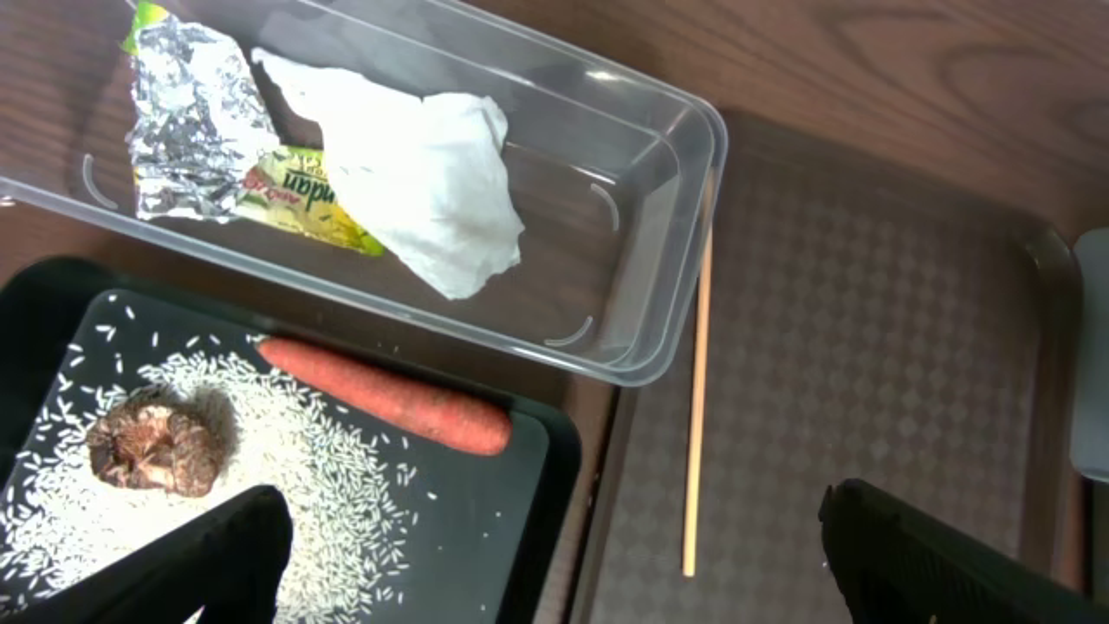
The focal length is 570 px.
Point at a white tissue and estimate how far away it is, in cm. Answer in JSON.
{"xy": [418, 175], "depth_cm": 29.1}
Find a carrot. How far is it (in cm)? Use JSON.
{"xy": [437, 413], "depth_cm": 28.3}
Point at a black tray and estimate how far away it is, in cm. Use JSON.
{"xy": [56, 304], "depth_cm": 26.8}
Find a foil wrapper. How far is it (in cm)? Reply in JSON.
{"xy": [201, 137], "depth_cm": 28.1}
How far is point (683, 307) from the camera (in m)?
0.240
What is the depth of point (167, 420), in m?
0.266
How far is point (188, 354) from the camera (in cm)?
28.8
